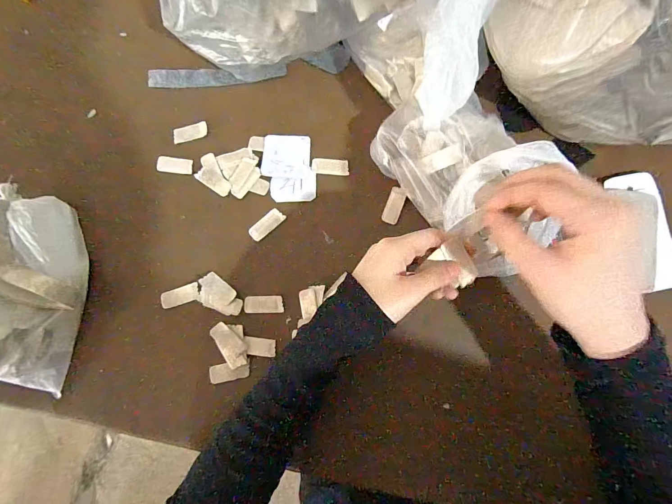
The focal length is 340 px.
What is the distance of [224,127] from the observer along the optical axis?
393 mm

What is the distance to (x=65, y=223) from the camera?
0.370 meters

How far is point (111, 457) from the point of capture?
1.012 meters

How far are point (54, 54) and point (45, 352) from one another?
0.357 metres

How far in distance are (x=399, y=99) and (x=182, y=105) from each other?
252mm

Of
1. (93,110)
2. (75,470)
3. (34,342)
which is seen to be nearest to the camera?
(34,342)

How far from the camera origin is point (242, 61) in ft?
1.194

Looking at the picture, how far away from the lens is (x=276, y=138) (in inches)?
15.40

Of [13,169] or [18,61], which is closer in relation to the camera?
[13,169]

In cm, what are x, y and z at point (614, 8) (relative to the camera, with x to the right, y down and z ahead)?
(19.7, -17.2, 24.2)

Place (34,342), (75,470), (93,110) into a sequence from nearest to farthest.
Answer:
(34,342) < (93,110) < (75,470)

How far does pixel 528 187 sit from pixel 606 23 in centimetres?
13.7

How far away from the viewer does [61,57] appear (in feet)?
1.377

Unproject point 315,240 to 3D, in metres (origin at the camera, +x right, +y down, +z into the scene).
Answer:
(-0.022, -0.012, 0.373)

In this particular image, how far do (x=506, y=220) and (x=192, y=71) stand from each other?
1.238 feet

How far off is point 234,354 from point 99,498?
106.2 centimetres

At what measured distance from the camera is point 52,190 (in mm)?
373

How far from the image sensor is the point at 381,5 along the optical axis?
31.6cm

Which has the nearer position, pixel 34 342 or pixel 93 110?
pixel 34 342

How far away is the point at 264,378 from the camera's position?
35.4 centimetres

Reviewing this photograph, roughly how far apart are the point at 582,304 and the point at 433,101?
0.202 m

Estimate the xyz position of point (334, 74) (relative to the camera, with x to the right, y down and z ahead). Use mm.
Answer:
(-1, -206, 397)
